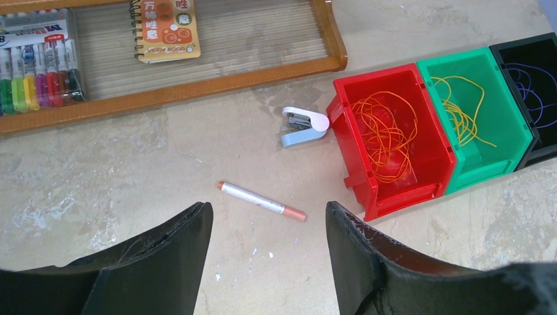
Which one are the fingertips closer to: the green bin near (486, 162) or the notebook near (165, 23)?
Pretty sure it's the notebook.
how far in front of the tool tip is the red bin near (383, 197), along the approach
Something like 13.0 centimetres.
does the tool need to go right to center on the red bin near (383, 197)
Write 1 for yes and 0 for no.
1
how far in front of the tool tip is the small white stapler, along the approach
22.0 centimetres or so.
